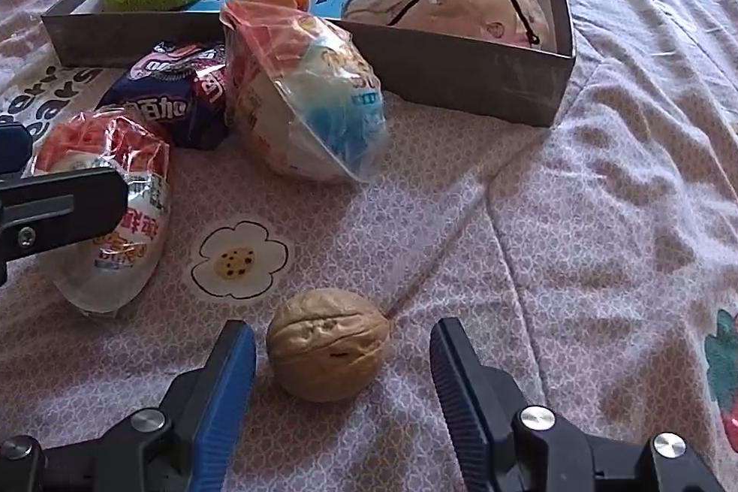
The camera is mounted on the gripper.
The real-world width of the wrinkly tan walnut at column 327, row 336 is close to 3.2 centimetres.
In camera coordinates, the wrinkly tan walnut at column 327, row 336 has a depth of 11.6 centimetres.
